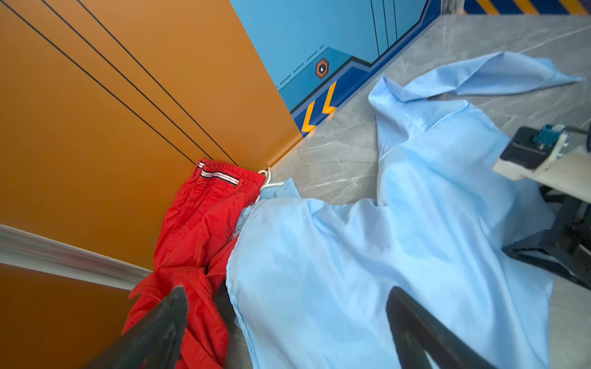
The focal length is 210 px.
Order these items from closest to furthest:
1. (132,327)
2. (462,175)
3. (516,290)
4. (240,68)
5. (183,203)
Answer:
1. (132,327)
2. (516,290)
3. (462,175)
4. (240,68)
5. (183,203)

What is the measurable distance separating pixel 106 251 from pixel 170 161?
28.2 cm

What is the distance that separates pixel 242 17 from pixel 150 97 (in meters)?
0.24

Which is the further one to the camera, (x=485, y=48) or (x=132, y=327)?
(x=485, y=48)

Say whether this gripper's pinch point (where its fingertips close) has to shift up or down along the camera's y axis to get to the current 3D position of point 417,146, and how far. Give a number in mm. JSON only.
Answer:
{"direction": "up", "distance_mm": 117}

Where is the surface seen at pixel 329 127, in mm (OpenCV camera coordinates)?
(111, -145, 587)

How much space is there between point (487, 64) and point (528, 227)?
0.960ft

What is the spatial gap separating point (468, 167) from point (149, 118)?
0.62 meters

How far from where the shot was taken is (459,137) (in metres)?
0.38

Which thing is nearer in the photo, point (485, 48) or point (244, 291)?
point (244, 291)

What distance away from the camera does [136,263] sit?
1.925 feet

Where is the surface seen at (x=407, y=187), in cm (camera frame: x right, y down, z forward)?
(20.0, 0.9, 35.2)

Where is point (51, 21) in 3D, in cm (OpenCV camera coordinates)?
(-35.8, -22.4, 30.8)

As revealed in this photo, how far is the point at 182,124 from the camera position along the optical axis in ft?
1.52

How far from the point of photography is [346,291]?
31.2 cm

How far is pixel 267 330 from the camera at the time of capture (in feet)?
0.94

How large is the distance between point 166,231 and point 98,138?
23.8 cm

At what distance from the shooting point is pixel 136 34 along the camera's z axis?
35.8 centimetres

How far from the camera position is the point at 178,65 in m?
0.41

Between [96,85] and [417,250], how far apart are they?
0.59 m

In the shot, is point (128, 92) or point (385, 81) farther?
point (385, 81)

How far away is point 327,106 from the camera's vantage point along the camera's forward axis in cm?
63.3

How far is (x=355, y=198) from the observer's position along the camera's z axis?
437 millimetres

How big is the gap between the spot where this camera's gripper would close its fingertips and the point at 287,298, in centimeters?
23.3

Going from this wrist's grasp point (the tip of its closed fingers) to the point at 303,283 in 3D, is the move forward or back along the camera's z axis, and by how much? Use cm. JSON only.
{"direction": "forward", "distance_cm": 22.0}

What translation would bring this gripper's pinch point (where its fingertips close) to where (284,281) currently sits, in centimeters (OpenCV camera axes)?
(-0.9, 9.1, 21.9)

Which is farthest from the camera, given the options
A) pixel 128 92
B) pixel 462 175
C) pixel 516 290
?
pixel 128 92
